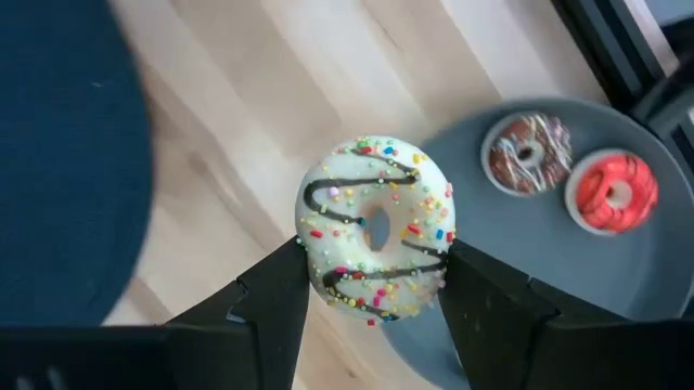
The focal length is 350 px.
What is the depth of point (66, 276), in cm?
23.9
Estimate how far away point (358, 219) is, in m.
0.10
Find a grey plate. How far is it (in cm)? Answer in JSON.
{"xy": [627, 271], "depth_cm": 22.1}
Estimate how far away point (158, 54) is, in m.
0.22
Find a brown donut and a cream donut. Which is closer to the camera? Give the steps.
Brown donut: at (528, 156), depth: about 20.3 cm
Cream donut: at (376, 173), depth: about 9.2 cm
Comparison: 9.2 < 20.3
Answer: cream donut
